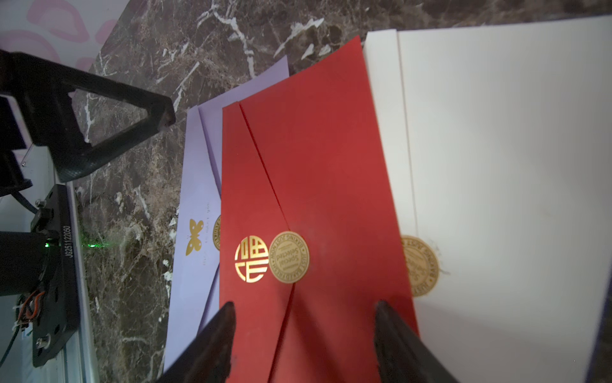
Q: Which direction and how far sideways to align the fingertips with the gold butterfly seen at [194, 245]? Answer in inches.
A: 3.3 inches left.
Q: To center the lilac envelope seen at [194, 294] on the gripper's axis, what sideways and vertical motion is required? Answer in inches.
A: It's 3.1 inches left and 1.6 inches down.
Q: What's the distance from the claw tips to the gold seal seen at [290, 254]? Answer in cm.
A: 3.3 centimetres away.
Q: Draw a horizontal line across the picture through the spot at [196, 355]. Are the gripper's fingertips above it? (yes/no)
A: Yes.
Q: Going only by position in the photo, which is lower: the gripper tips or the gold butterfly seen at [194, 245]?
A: In the photo, the gripper tips appear lower than the gold butterfly seen at [194, 245].
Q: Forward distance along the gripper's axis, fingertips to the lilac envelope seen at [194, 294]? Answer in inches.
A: 1.7 inches along the approach axis.
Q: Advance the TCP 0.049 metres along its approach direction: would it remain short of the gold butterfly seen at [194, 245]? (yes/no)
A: yes
